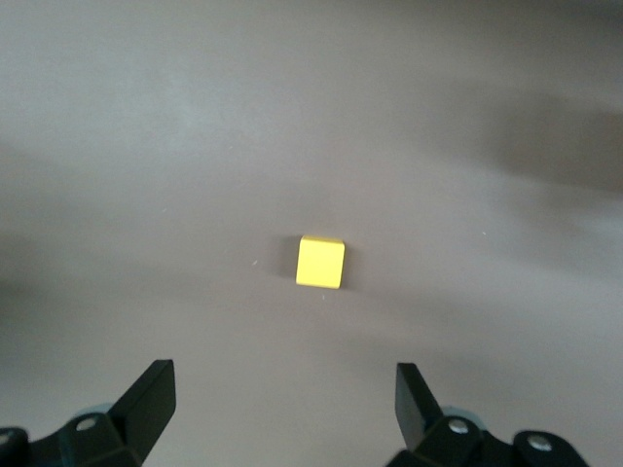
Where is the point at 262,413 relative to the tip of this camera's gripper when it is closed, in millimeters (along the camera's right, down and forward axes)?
(-57, 174, 327)

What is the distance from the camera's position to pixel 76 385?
1.636 ft

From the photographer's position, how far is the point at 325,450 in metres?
0.493

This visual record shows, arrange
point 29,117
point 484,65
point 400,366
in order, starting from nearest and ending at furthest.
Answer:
1. point 400,366
2. point 484,65
3. point 29,117

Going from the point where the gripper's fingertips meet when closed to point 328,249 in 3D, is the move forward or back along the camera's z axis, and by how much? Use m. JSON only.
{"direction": "forward", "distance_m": 0.259}

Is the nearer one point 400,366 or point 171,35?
point 400,366

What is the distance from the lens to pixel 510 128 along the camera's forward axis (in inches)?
17.33

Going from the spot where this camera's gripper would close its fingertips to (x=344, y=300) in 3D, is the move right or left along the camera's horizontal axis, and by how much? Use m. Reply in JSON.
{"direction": "right", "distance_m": 0.048}

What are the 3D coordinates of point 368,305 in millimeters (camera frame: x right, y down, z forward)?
(68, 87, 470)

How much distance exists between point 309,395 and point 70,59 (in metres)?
0.512

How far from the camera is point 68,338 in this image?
49.2 cm

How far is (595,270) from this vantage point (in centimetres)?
45.3

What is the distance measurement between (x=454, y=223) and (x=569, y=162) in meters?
0.152

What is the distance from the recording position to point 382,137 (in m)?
0.448

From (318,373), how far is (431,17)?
451 mm

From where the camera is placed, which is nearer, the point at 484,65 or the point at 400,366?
the point at 400,366

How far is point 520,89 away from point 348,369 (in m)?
0.396

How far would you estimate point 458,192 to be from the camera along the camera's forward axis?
450 mm

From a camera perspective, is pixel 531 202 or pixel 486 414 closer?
pixel 531 202

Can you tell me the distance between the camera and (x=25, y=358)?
497 mm

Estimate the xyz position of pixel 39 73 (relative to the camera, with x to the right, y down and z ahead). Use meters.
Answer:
(-0.336, -0.198, 0.457)

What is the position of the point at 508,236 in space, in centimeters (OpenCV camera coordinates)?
(23.5, 0.2, 45.3)

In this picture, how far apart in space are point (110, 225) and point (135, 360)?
18.0 cm

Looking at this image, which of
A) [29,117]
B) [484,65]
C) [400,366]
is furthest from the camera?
[29,117]

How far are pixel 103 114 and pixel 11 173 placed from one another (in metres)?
0.144

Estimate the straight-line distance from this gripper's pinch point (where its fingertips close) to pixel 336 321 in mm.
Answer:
317

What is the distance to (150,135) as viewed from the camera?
459 mm
